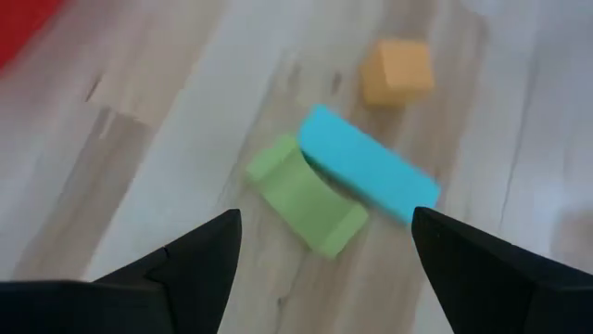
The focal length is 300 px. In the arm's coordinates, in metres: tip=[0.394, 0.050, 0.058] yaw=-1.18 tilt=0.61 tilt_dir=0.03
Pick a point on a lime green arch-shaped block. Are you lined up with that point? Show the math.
Lime green arch-shaped block: at (306, 196)
Where the gripper would land if lowered vertically: (295, 226)
Offset right in the picture ≈ 0.006 m
Offset up in the picture ≈ 0.017 m
Picture right, in the arm's axes = (cos(yaw), sin(yaw)) = (cos(-1.18), sin(-1.18)) = (0.381, -0.925)
Picture up, in the arm's axes = (-sin(yaw), cos(yaw)) = (0.925, 0.381)
Move = offset right × picture right + offset up × picture up = 0.006 × (0.381, -0.925) + 0.017 × (0.925, 0.381) = (0.018, 0.001) m
Goal = tip + move = (0.394, 0.050) + (0.018, 0.001) = (0.412, 0.051) m
Length of the move = √(0.018² + 0.001²) = 0.018 m
Lined up (within 0.02 m)? 0.018 < 0.02, so yes
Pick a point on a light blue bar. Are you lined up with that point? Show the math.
Light blue bar: at (371, 172)
Where the gripper would land if lowered vertically: (295, 226)
Offset right in the picture ≈ 0.043 m
Offset up in the picture ≈ 0.030 m
Picture right, in the arm's axes = (cos(yaw), sin(yaw)) = (cos(-1.18), sin(-1.18)) = (0.381, -0.925)
Picture up, in the arm's axes = (-sin(yaw), cos(yaw)) = (0.925, 0.381)
Move = offset right × picture right + offset up × picture up = 0.043 × (0.381, -0.925) + 0.030 × (0.925, 0.381) = (0.044, -0.028) m
Goal = tip + move = (0.394, 0.050) + (0.044, -0.028) = (0.438, 0.022) m
Length of the move = √(0.044² + (-0.028)²) = 0.052 m
Lined up (within 0.02 m)? 0.052 ≥ 0.02, so no
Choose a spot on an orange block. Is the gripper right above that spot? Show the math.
Orange block: at (397, 72)
Where the gripper would land if lowered vertically: (295, 226)
Offset right in the picture ≈ 0.054 m
Offset up in the picture ≈ 0.085 m
Picture right, in the arm's axes = (cos(yaw), sin(yaw)) = (cos(-1.18), sin(-1.18)) = (0.381, -0.925)
Picture up, in the arm's axes = (-sin(yaw), cos(yaw)) = (0.925, 0.381)
Move = offset right × picture right + offset up × picture up = 0.054 × (0.381, -0.925) + 0.085 × (0.925, 0.381) = (0.099, -0.018) m
Goal = tip + move = (0.394, 0.050) + (0.099, -0.018) = (0.493, 0.032) m
Length of the move = √(0.099² + (-0.018)²) = 0.101 m
Lined up (within 0.02 m)? 0.101 ≥ 0.02, so no
